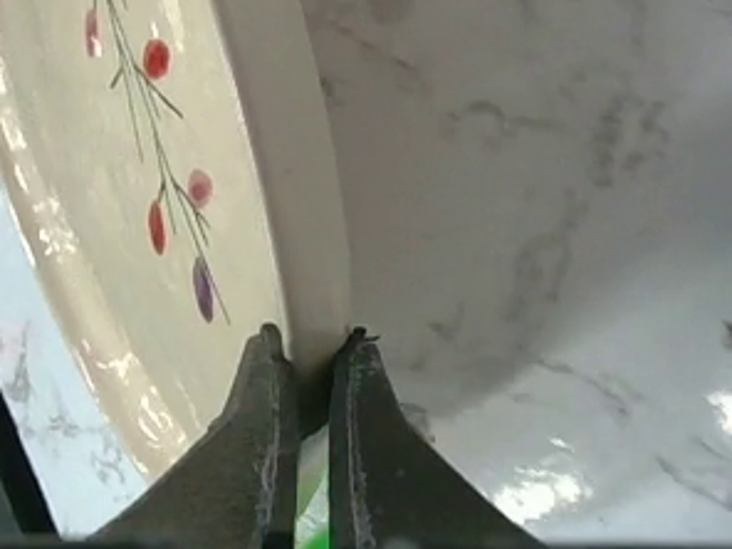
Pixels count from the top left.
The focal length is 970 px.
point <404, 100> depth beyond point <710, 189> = 44 mm.
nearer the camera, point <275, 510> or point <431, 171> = Point <275, 510>.
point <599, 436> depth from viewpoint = 187 mm.
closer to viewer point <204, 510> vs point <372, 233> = Point <204, 510>.
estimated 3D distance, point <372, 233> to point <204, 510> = 138 mm.
